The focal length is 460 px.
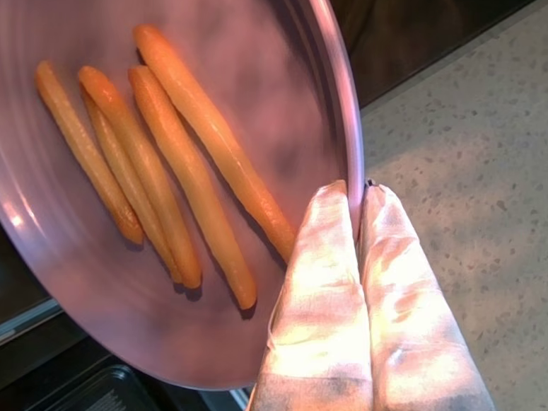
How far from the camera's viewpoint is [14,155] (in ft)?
0.684

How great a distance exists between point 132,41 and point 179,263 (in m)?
0.091

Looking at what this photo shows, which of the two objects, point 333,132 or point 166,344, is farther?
point 166,344

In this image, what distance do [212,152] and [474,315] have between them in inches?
6.03

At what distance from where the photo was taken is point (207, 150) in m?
0.179

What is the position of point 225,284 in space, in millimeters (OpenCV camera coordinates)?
(-21, 34, 194)

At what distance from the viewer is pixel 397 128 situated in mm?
210

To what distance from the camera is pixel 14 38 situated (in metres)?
0.196

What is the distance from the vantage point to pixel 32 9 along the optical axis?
192mm

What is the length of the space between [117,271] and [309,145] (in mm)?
115

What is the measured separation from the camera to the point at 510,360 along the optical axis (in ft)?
0.716

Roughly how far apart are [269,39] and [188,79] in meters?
0.038

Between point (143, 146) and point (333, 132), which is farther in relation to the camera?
point (143, 146)

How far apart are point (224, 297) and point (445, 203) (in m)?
0.111

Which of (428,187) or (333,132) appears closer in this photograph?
(333,132)

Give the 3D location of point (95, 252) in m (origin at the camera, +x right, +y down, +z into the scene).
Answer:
(-0.082, 0.022, 0.215)

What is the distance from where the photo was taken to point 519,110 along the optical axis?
181 mm

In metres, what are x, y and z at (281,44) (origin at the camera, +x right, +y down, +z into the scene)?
(0.002, -0.051, 0.146)

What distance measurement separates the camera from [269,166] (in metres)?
0.165

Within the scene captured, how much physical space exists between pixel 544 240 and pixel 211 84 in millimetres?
157

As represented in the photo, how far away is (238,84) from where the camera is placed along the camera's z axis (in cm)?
16.4
